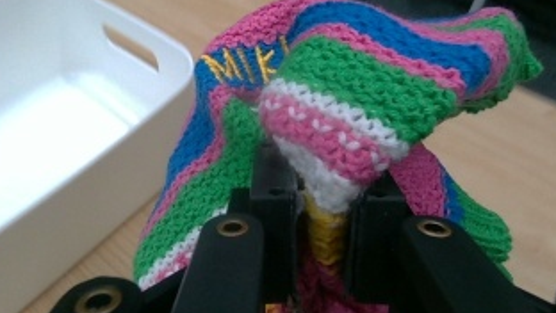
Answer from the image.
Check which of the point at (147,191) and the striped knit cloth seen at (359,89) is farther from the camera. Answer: The point at (147,191) is more distant.
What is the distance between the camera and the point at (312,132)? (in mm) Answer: About 79 millimetres from the camera.
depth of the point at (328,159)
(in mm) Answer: About 78 millimetres from the camera.
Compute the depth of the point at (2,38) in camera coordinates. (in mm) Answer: Looks like 330 millimetres.
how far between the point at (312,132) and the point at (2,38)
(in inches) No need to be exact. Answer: Looks like 14 inches.
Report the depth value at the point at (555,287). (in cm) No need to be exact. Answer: Approximately 27 centimetres.
